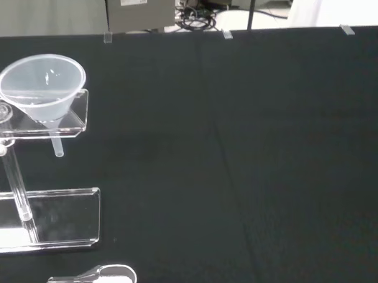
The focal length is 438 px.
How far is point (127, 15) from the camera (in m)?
1.74
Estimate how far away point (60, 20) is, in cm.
166.5
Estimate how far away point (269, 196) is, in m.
0.64
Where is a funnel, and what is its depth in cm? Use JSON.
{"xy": [42, 87], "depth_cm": 49.3}
